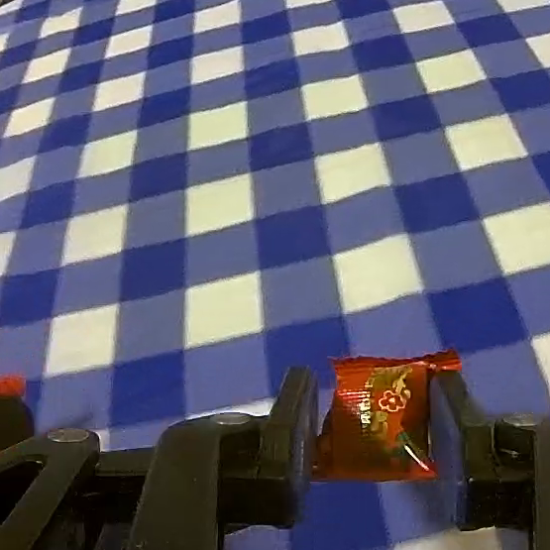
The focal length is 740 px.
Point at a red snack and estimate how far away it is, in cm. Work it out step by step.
Location: (377, 421)
Opposite edges: (385, 479), (388, 357)
Size in pixels = √((388 - 385)² + (479 - 357)²) = 122 px
Actual size ≈ 2.4 cm
Depth = focal length · actual size / size in pixels = 740 · 2.4 / 122 = 14.6 cm
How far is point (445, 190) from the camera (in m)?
0.280
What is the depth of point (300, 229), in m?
0.277
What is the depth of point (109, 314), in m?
0.259
